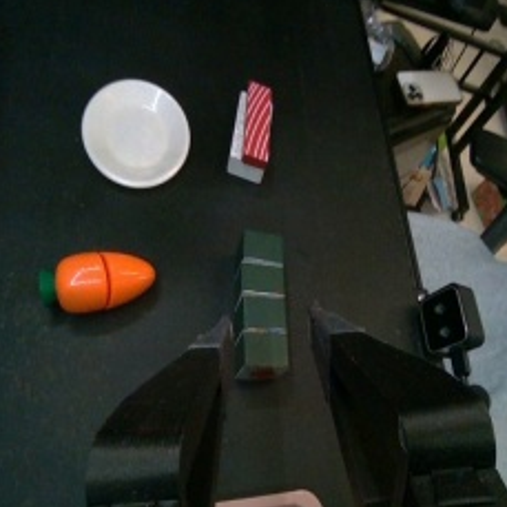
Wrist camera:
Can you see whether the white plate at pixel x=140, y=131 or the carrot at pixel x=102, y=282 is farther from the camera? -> white plate
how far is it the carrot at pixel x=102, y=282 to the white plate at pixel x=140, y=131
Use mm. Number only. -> 148
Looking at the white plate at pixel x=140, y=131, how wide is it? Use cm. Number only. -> 10.3
